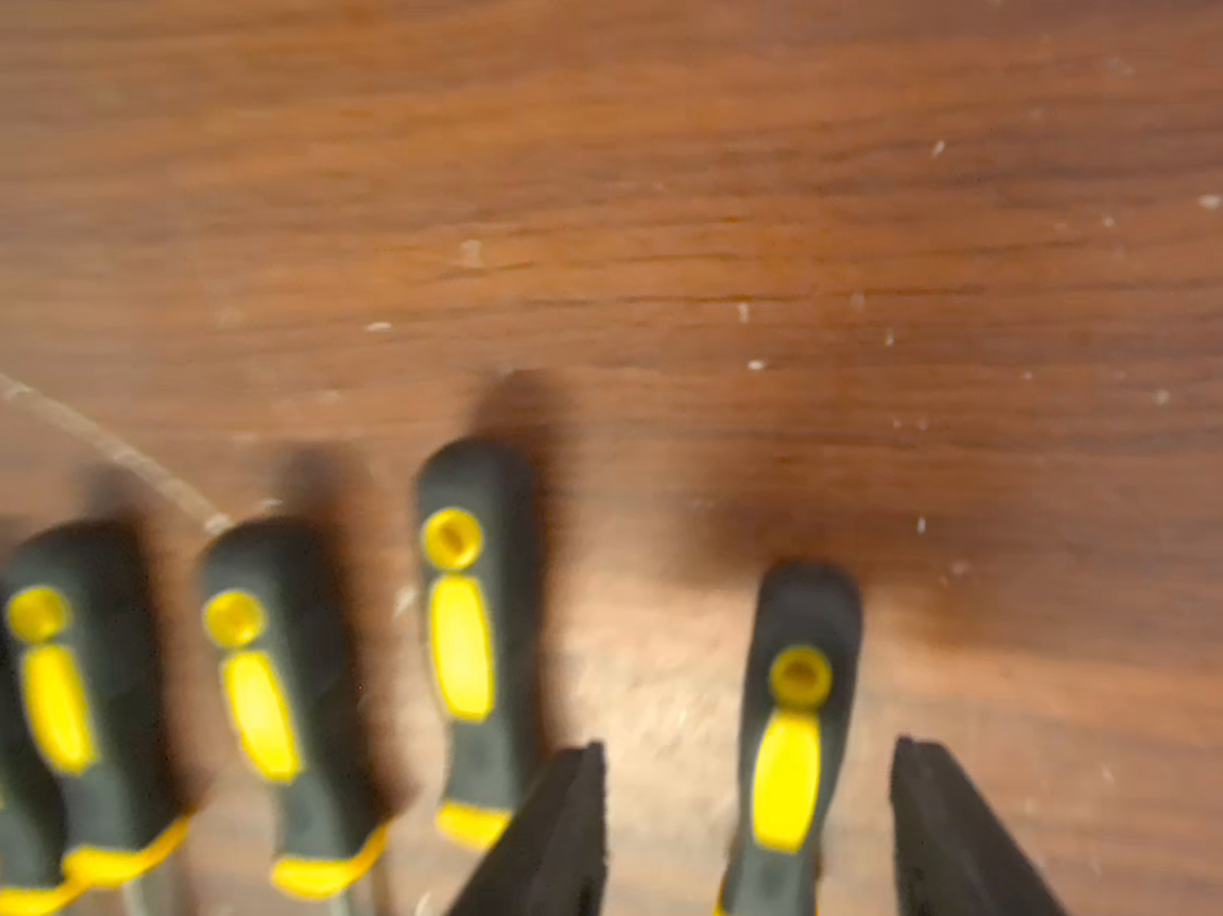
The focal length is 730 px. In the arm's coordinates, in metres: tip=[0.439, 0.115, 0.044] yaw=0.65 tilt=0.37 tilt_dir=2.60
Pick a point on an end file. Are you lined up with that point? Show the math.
End file: at (784, 780)
Spot straight below the gripper: (756, 753)
Error right in the picture ~ 0.003 m
Error up in the picture ~ -0.004 m
Picture right, in the arm's axes = (cos(yaw), sin(yaw)) = (cos(0.65), sin(0.65)) = (0.796, 0.605)
Picture up, in the arm's axes = (-sin(yaw), cos(yaw)) = (-0.605, 0.796)
Move = error right * picture right + error up * picture up = 0.003 * (0.796, 0.605) + (-0.004) * (-0.605, 0.796) = (0.005, -0.001) m
Goal = tip + move = (0.439, 0.115) + (0.005, -0.001) = (0.444, 0.114) m
Distance to move = sqrt(0.005**2 + (-0.001)**2) = 0.005 m
Lined up (within 0.02 m)? 0.005 < 0.02, so yes
